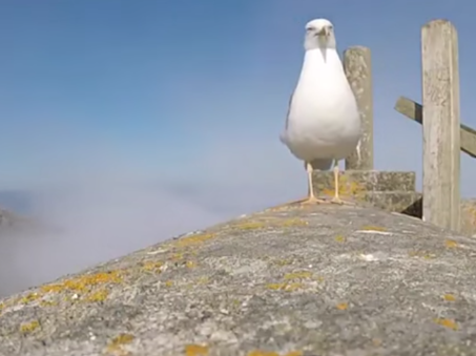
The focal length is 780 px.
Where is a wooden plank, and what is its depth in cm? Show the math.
Location: (441, 126)
Endpoints: (437, 19), (443, 227)
Apparent size = √((443 - 437)² + (227 - 19)²) = 208 px
True size ≈ 105.0 cm
Distance from the camera = focal length · true size / apparent size = 780 · 105.0 / 208 = 393.8 cm
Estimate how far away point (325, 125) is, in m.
3.73
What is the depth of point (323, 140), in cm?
379.1
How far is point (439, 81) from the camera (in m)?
3.90
